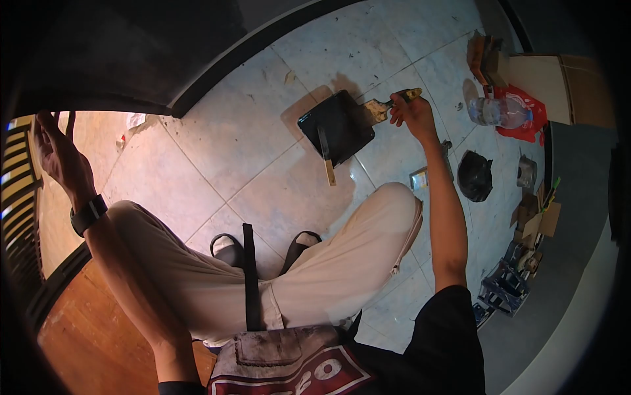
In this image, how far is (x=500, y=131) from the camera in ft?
2.322

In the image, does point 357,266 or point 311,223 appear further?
point 311,223

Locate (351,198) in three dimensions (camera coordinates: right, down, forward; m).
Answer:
(0.120, 0.009, 0.655)

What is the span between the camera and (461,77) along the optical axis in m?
0.586

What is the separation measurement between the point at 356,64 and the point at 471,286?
5.390 feet

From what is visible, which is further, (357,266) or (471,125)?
(471,125)

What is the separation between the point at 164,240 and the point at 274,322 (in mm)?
245

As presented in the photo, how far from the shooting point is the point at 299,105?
1.759 ft

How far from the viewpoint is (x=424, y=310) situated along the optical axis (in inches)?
10.87

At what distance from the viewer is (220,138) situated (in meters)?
0.515

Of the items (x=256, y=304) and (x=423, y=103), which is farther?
(x=423, y=103)

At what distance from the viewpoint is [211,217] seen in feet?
1.888

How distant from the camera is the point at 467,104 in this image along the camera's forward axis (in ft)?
2.100

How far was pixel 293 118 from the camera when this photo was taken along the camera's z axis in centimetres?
54.4

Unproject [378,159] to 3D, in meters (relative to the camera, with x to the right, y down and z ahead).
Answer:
(0.211, -0.117, 0.637)

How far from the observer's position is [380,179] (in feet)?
2.179

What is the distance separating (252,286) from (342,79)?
0.580 m

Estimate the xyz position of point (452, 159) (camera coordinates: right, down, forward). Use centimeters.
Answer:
(57.3, -15.0, 69.3)

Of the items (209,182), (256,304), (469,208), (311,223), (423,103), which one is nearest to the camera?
(256,304)

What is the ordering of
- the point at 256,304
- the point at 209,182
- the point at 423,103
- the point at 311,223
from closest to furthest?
1. the point at 256,304
2. the point at 423,103
3. the point at 209,182
4. the point at 311,223

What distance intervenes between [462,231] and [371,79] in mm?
504

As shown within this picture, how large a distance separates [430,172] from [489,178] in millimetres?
631

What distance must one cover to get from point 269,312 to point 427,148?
450mm
